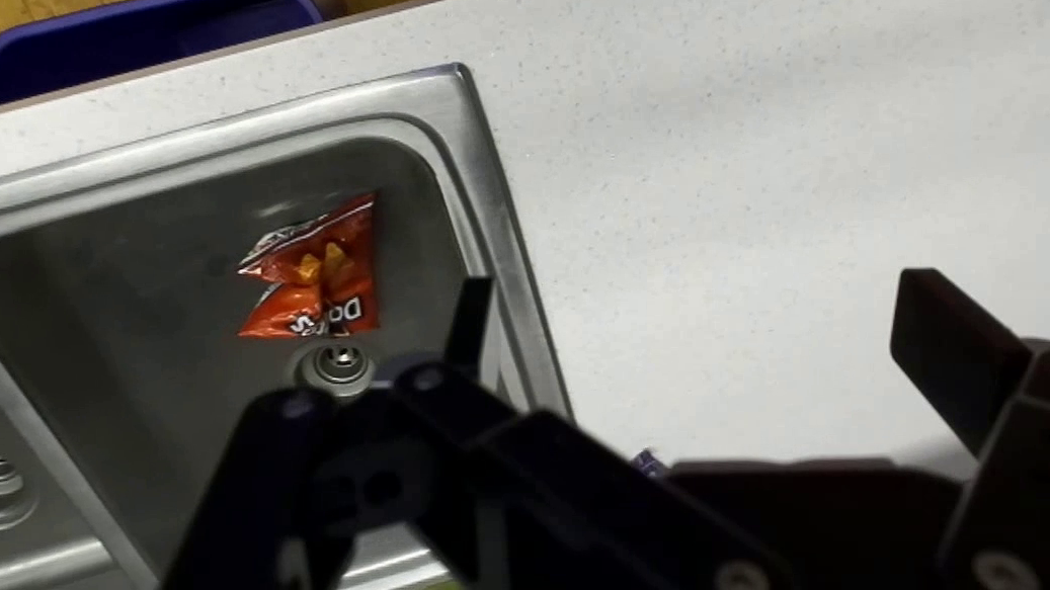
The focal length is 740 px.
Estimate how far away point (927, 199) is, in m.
0.638
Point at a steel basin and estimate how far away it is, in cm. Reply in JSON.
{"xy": [84, 373], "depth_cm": 65.4}
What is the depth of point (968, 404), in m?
0.131
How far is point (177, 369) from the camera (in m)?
0.731
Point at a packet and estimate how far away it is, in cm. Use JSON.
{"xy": [313, 257], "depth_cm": 63.7}
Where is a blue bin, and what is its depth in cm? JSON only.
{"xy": [101, 41], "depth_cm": 90.5}
